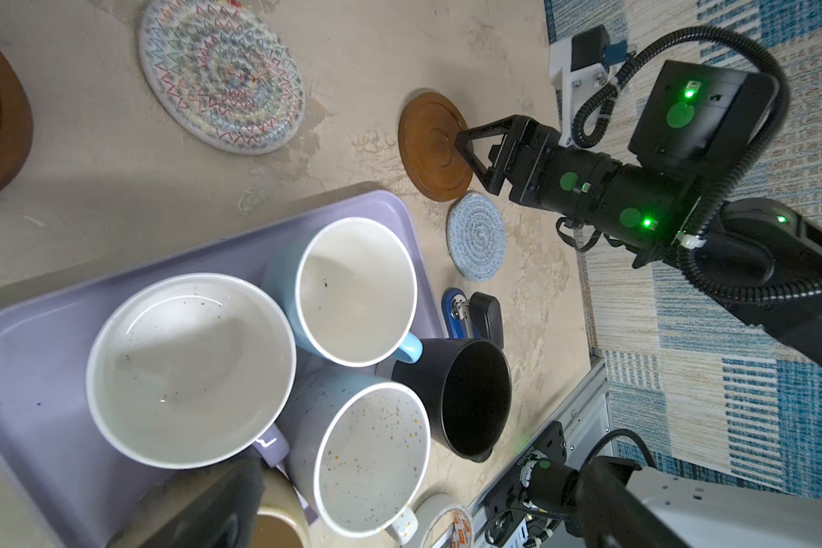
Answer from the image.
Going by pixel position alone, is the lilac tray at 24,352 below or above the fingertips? Above
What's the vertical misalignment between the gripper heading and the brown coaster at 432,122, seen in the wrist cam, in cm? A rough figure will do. 8 cm up
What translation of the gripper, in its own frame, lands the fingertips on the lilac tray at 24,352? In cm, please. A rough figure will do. 21 cm to the left, 2 cm down, 9 cm forward
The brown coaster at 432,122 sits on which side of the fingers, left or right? Right
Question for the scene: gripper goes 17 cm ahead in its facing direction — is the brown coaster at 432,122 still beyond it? Yes
